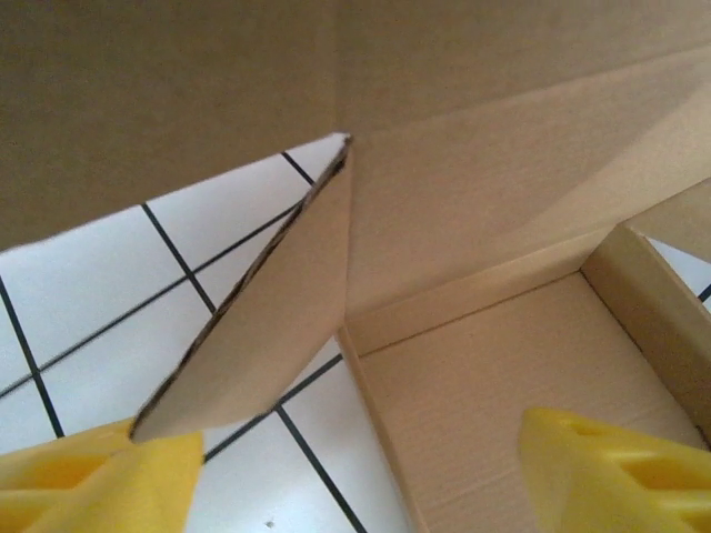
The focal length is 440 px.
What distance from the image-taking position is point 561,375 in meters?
0.228

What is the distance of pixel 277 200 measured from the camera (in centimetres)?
29.5

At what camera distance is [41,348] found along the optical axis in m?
0.255

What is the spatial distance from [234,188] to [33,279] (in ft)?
0.458

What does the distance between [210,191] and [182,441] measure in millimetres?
244

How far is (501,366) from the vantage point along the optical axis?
23.3cm

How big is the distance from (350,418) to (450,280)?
9.0 cm

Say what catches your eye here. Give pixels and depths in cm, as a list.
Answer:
- tray floor (500, 366): 23.3 cm

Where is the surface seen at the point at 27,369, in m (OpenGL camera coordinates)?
(-0.187, -0.057, -0.249)

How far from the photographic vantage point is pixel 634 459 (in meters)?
0.070

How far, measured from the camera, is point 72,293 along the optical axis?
10.67 inches

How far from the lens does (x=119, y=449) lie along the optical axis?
0.234ft

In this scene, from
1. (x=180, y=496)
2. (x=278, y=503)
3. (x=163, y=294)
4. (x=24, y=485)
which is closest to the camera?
(x=24, y=485)

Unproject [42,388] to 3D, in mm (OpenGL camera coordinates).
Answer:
(-174, -67, -243)

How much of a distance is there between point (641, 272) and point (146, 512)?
22.4 cm

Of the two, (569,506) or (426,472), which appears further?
(426,472)

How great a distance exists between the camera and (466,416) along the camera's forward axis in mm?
223

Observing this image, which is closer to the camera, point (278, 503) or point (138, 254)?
point (278, 503)
